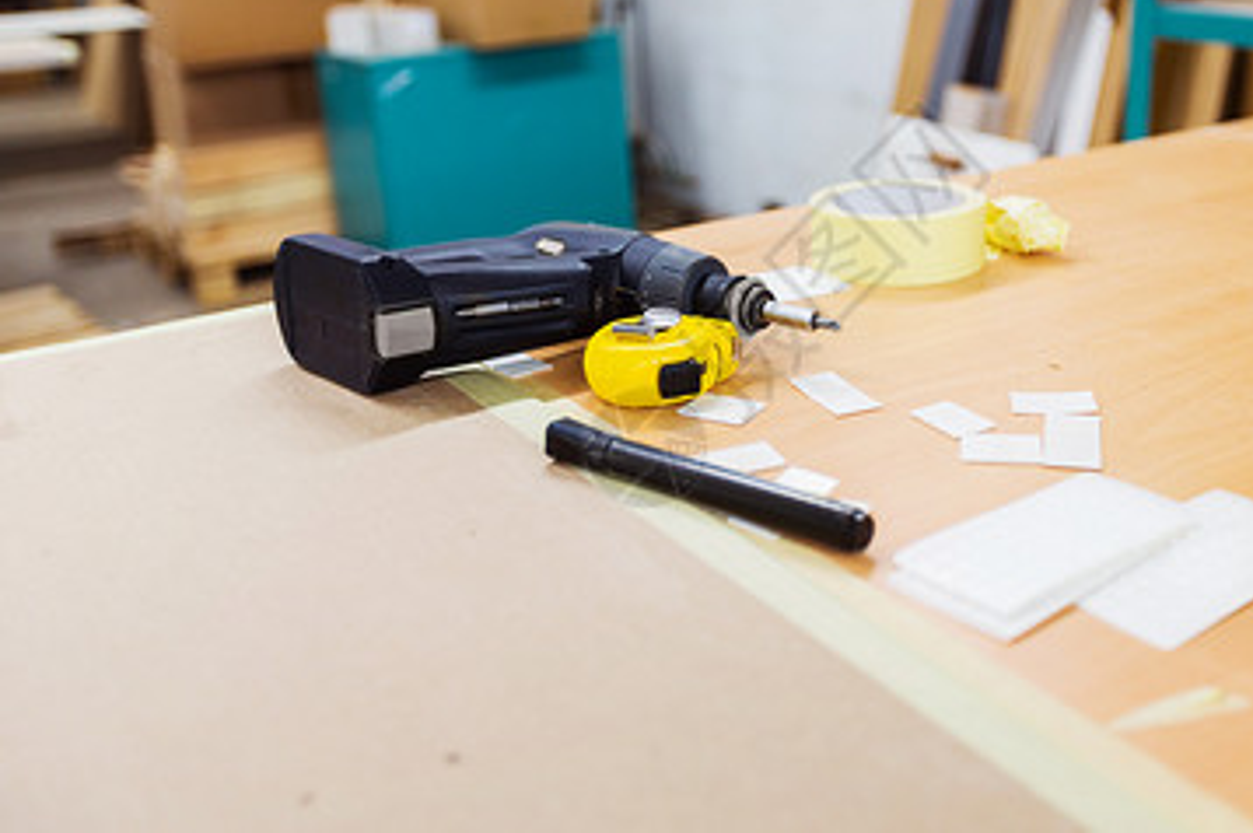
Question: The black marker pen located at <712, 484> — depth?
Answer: 29.7 inches

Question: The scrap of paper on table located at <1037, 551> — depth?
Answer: 28.1 inches

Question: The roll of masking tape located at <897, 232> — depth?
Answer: 38.7 inches

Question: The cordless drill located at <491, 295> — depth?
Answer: 33.9 inches

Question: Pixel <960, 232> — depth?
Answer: 39.0 inches

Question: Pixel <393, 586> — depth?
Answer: 27.9 inches

